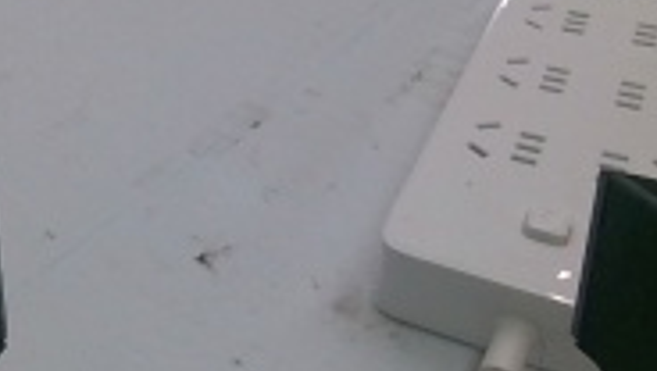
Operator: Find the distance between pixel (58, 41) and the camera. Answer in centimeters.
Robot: Pixel (58, 41) sits 36.2 centimeters from the camera.
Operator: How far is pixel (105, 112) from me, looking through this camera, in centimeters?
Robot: Looking through the camera, pixel (105, 112) is about 31.7 centimeters away.
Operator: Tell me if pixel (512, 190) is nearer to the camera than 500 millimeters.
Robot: Yes
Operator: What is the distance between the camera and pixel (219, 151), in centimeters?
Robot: In camera coordinates, pixel (219, 151) has a depth of 29.9 centimeters.
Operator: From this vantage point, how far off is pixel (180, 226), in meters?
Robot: The camera is separated from pixel (180, 226) by 0.265 meters.
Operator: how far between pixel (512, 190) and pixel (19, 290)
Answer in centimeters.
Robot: Straight-line distance, pixel (512, 190) to pixel (19, 290): 15.8 centimeters.
